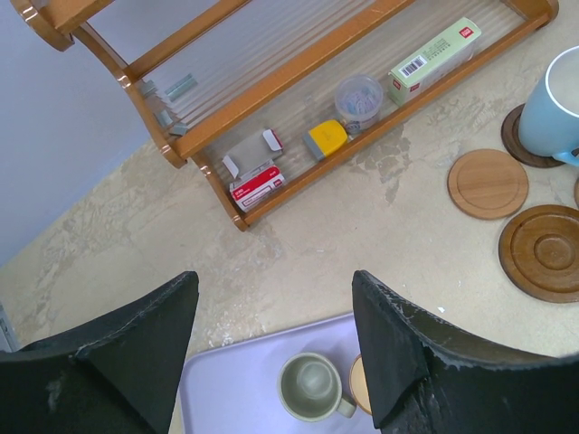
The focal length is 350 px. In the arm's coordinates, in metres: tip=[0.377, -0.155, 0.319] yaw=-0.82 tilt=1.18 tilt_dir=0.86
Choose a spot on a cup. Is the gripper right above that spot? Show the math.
Cup: pixel (310, 391)
Spot straight below the gripper: (344, 319)
Offset right in the image ≈ -0.043 m
Offset up in the image ≈ -0.079 m
Image right, in the arm's axes = (cos(yaw), sin(yaw)) = (cos(-0.82), sin(-0.82)) = (0.682, -0.731)
Image up, in the arm's axes = (-sin(yaw), cos(yaw)) = (0.731, 0.682)
Move = offset right × image right + offset up × image up = -0.043 × (0.682, -0.731) + (-0.079) × (0.731, 0.682) = (-0.087, -0.022) m
New position = tip + move = (0.377, -0.155) + (-0.087, -0.022) = (0.290, -0.177) m
Length of the move = √((-0.087)² + (-0.022)²) = 0.090 m
Lined up (within 0.02 m)? 0.090 ≥ 0.02, so no
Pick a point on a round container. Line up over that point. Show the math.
Round container: pixel (358, 99)
Spot straight below the gripper: (344, 319)
Offset right in the image ≈ 0.036 m
Offset up in the image ≈ 0.275 m
Image right, in the arm's axes = (cos(yaw), sin(yaw)) = (cos(-0.82), sin(-0.82)) = (0.682, -0.731)
Image up, in the arm's axes = (-sin(yaw), cos(yaw)) = (0.731, 0.682)
Move = offset right × image right + offset up × image up = 0.036 × (0.682, -0.731) + 0.275 × (0.731, 0.682) = (0.226, 0.161) m
New position = tip + move = (0.377, -0.155) + (0.226, 0.161) = (0.603, 0.006) m
Length of the move = √(0.226² + 0.161²) = 0.277 m
Lined up already (within 0.02 m)? 0.277 ≥ 0.02, so no
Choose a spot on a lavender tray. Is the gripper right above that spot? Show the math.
Lavender tray: pixel (228, 389)
Spot straight below the gripper: (344, 319)
Offset right in the image ≈ -0.146 m
Offset up in the image ≈ -0.080 m
Image right, in the arm's axes = (cos(yaw), sin(yaw)) = (cos(-0.82), sin(-0.82)) = (0.682, -0.731)
Image up, in the arm's axes = (-sin(yaw), cos(yaw)) = (0.731, 0.682)
Move = offset right × image right + offset up × image up = -0.146 × (0.682, -0.731) + (-0.080) × (0.731, 0.682) = (-0.158, 0.052) m
New position = tip + move = (0.377, -0.155) + (-0.158, 0.052) = (0.219, -0.103) m
Length of the move = √((-0.158)² + 0.052²) = 0.166 m
Lined up (within 0.02 m)? 0.166 ≥ 0.02, so no
